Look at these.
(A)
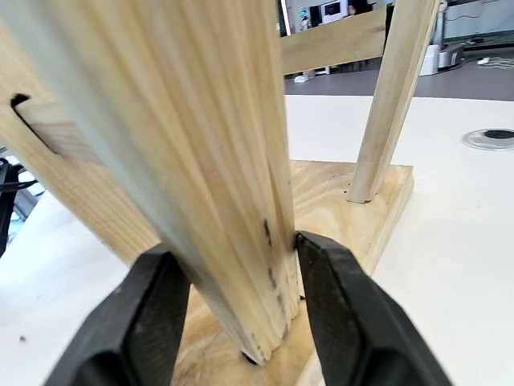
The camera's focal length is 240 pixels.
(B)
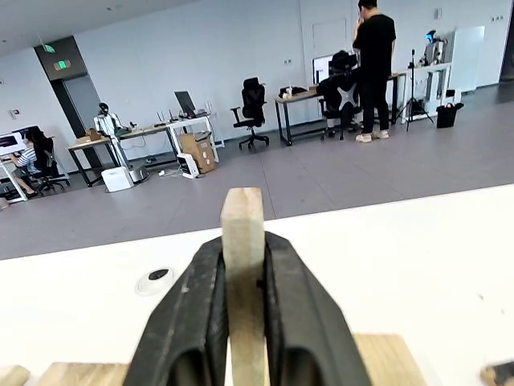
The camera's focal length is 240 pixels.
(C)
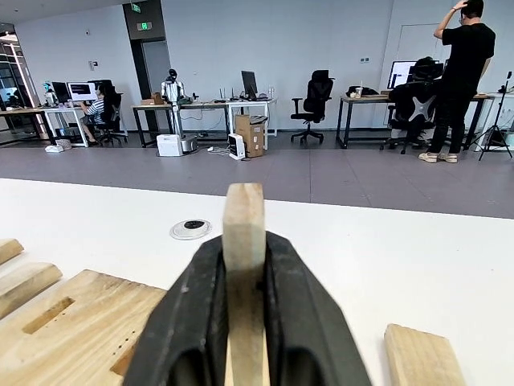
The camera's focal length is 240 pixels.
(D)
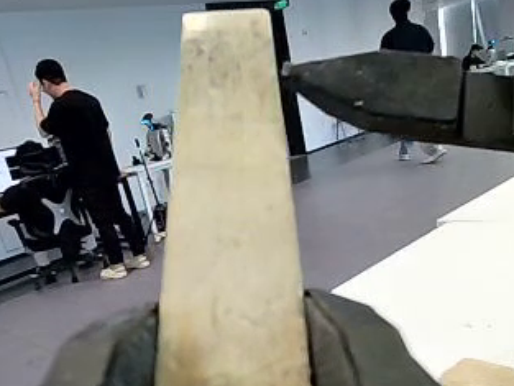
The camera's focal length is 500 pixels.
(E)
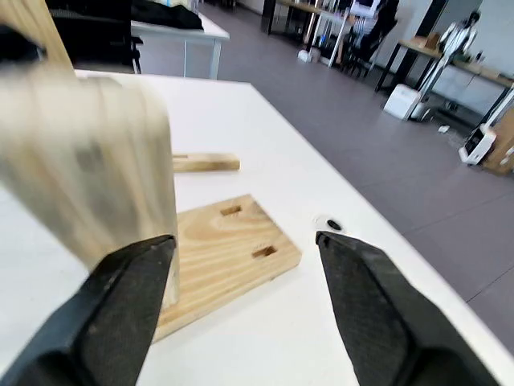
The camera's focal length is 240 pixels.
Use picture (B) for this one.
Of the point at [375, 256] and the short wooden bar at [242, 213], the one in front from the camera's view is the short wooden bar at [242, 213].
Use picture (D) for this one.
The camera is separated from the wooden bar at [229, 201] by 10.0 cm.
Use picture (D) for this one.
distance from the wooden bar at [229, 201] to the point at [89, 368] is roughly 4.8 cm
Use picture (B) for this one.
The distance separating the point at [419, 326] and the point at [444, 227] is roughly 17.3 cm.
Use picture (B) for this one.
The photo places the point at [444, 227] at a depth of 32.8 cm.
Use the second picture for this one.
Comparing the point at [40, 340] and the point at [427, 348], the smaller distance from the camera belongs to the point at [427, 348].
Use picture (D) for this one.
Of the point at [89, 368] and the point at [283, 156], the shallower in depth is the point at [89, 368].
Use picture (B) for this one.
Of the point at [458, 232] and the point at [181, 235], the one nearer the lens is the point at [458, 232].
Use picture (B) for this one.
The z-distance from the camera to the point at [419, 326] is 22.1 cm.
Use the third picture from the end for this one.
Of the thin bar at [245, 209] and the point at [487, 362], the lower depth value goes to the thin bar at [245, 209].
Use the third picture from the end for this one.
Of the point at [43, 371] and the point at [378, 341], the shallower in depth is the point at [43, 371].
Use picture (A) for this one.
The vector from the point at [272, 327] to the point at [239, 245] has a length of 5.2 cm.
